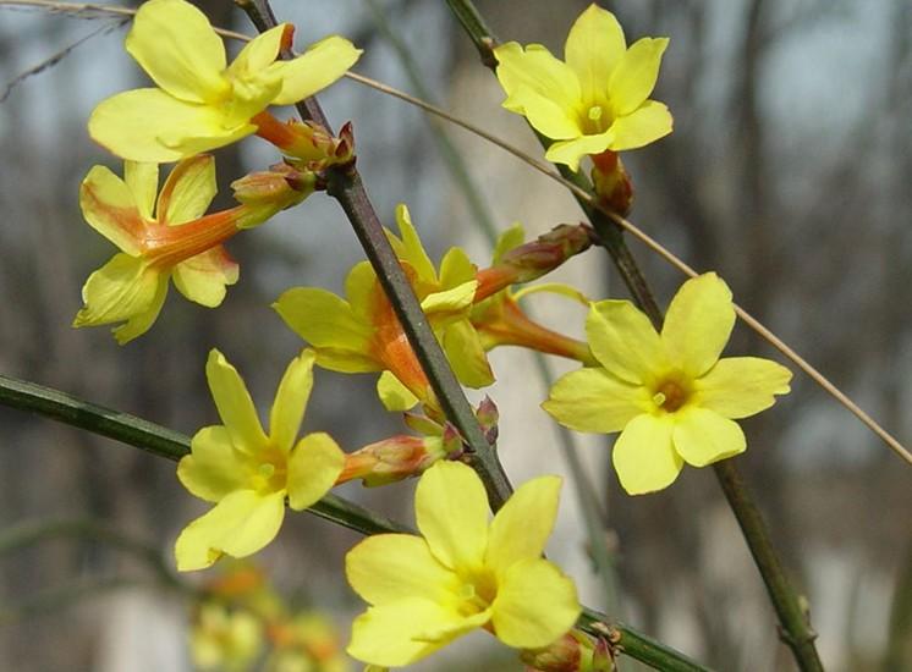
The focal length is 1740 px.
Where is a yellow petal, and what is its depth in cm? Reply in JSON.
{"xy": [160, 126], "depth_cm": 16.6}
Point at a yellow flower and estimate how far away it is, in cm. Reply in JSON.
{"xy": [666, 385], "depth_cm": 18.0}
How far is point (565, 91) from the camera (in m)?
0.19
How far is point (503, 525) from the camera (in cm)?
15.5
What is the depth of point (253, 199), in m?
0.17
